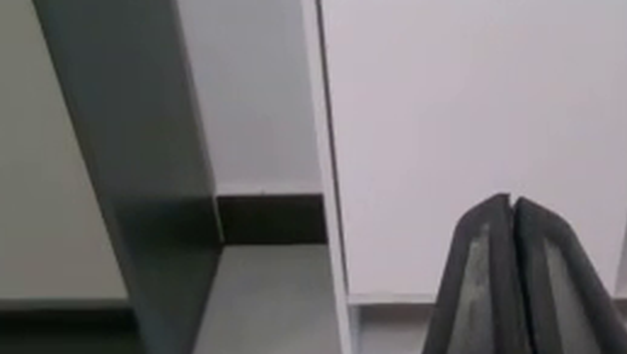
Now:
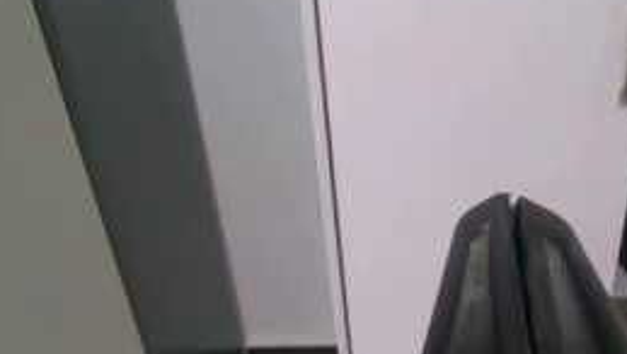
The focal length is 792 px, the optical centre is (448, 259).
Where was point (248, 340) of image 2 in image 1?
[218, 188]
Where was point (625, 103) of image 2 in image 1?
out of view
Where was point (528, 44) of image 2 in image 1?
out of view
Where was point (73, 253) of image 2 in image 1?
out of view
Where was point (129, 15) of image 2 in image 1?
out of view
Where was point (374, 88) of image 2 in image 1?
out of view
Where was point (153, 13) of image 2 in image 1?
out of view
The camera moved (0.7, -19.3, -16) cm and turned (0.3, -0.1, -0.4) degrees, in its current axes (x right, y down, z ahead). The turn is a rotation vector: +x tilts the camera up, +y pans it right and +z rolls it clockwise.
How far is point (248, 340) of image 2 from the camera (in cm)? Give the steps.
Match in image 1: (218, 188)
Lens distortion: small
Corrected for the turn = (218, 188) rotated by (-0.3, 0.1, 0.4) degrees = (220, 191)
Disparity in y = 191 − 340 = -149 px
Pixels from centre = 191 − 259 = -68 px
Depth = (focal length × move down − pixels from centre × move ahead) ÷ disparity = (792 × (-19.3) − (-68) × (-16)) ÷ (-149) = (-15285.6 − 1088) ÷ (-149) = -16373.6 ÷ (-149) = 109.9 cm
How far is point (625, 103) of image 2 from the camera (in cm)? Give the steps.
Match in image 1: out of view, so can't triangulate
Depth ≈ 60.1 cm
